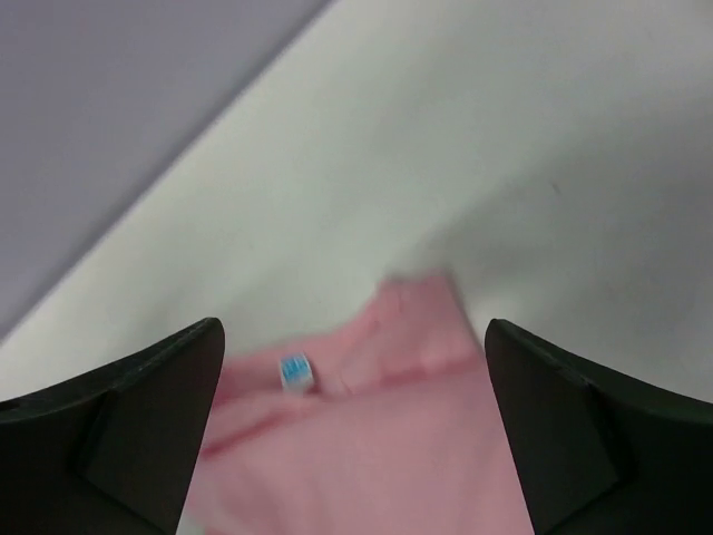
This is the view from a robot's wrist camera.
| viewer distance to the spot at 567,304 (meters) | 0.224 |
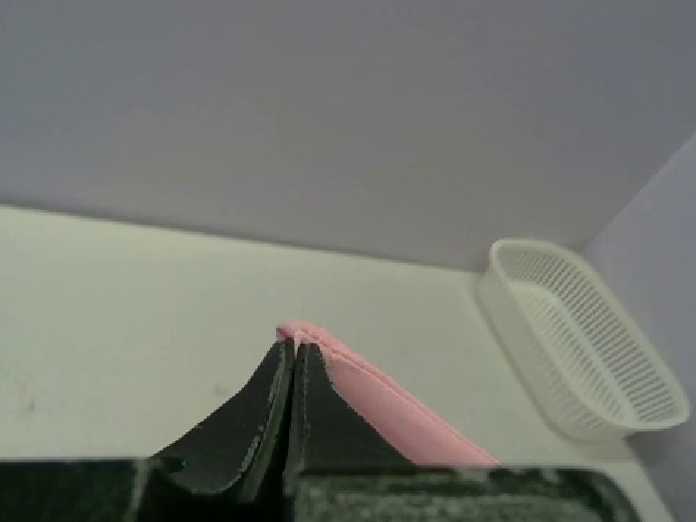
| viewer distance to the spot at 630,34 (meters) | 0.734 |
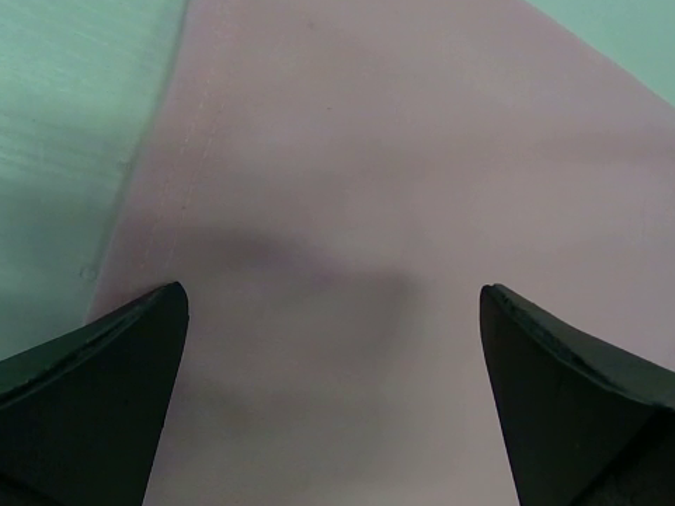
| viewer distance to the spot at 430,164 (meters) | 0.192 |
